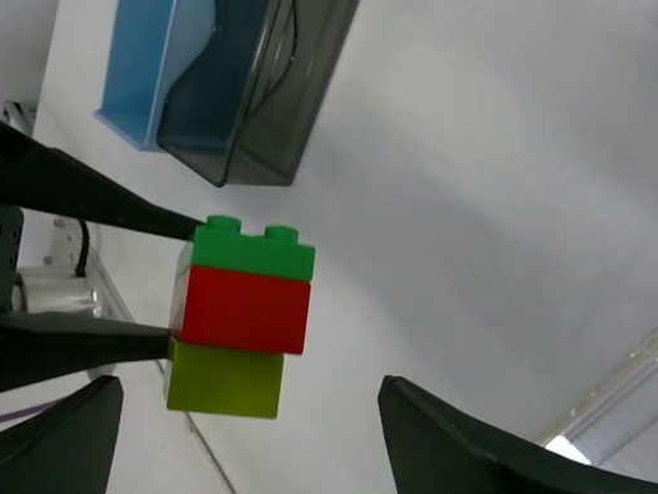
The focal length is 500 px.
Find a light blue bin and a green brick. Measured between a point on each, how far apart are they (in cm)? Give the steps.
Light blue bin: at (143, 75), depth ≈ 38.5 cm
Green brick: at (273, 254), depth ≈ 12.9 cm
Difference across the image ≈ 19.2 cm
Depth difference = 38.5 − 12.9 = 25.6 cm
Total distance = √(difference across the image² + depth difference²) = √(19.2² + 25.6²) = 32.0 cm
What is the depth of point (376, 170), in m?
0.295
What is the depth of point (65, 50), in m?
0.568
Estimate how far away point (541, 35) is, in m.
0.226
